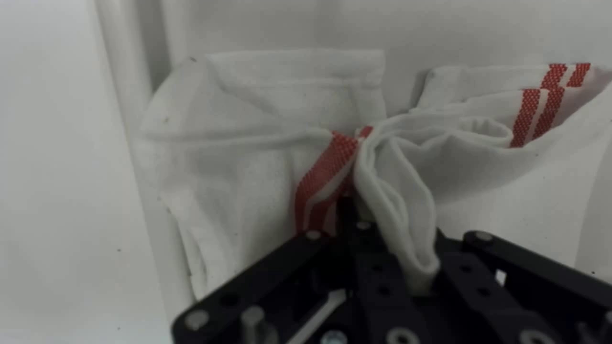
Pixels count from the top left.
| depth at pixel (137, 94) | 155 mm |
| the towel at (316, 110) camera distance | 157 mm |
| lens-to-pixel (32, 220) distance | 174 mm |
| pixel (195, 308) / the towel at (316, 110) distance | 99 mm |
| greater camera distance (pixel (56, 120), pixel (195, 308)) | pixel (56, 120) |
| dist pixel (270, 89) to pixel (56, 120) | 98 mm |
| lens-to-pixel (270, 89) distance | 152 mm |
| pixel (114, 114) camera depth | 162 mm |
